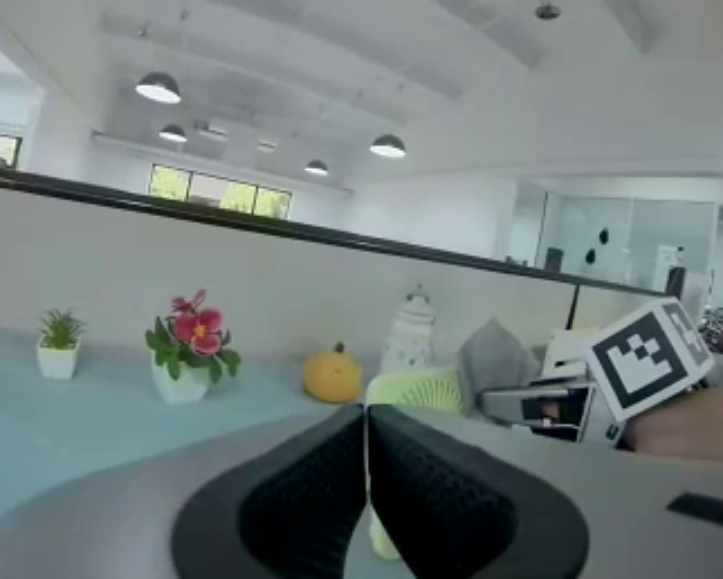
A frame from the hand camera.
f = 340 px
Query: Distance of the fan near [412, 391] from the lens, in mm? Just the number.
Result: 309
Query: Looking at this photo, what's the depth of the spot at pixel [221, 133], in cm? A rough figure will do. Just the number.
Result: 540
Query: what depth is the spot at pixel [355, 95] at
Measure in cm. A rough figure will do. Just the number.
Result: 498
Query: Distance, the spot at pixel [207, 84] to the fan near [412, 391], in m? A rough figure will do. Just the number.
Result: 6.36
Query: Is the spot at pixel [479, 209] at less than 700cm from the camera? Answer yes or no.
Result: yes
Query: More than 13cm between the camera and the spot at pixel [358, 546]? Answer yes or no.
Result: yes
